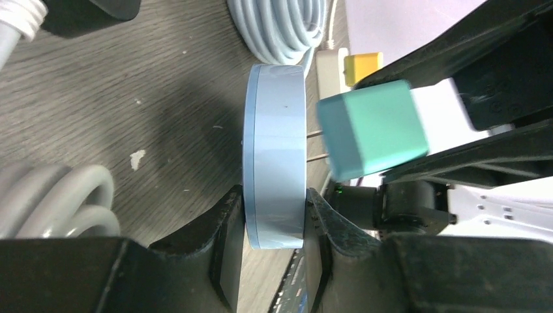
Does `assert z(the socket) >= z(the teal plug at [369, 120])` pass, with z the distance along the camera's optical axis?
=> Yes
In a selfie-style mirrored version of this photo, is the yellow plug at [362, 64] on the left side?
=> Yes
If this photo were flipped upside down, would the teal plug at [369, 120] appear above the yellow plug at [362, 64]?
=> Yes
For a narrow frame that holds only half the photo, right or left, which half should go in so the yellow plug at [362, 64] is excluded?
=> Left
